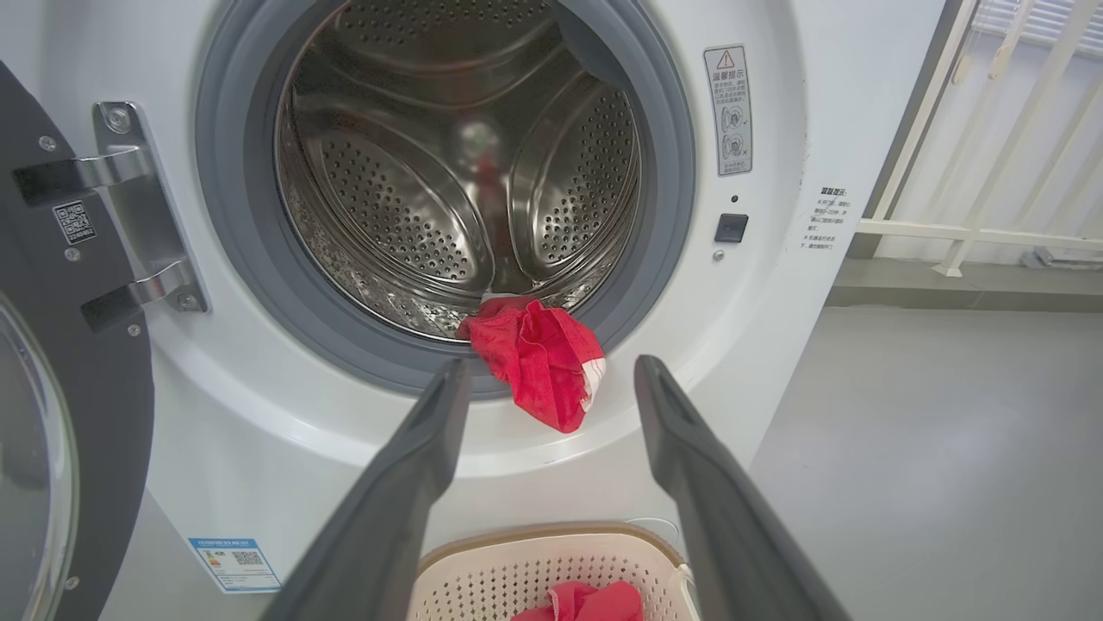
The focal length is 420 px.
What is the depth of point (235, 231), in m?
0.266
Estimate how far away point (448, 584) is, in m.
0.411
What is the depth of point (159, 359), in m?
0.288
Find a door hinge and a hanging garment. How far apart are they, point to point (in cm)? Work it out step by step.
Door hinge: at (139, 216), depth ≈ 24.5 cm
Hanging garment: at (554, 366), depth ≈ 33.3 cm
Difference in the image plane ≈ 27.5 cm
Depth difference = 33.3 − 24.5 = 8.8 cm
Distance = √(difference in the image plane² + depth difference²) = √(27.5² + 8.8²) = 28.9 cm
